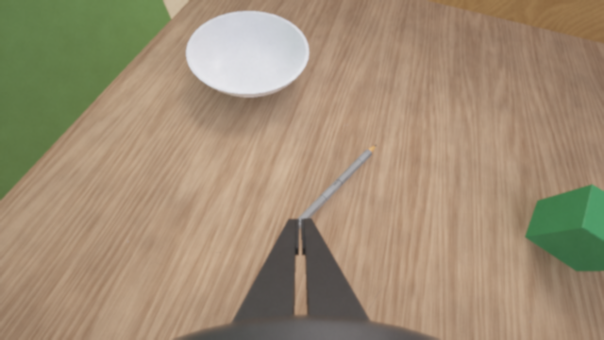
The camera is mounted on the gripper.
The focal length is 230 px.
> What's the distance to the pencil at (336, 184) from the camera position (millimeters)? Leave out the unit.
225
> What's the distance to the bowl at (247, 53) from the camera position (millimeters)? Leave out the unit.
302
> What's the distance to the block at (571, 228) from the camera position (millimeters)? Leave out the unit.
186
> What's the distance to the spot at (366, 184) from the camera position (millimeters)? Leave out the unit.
236
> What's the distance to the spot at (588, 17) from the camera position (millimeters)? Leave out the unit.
435
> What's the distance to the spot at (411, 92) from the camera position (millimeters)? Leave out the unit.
296
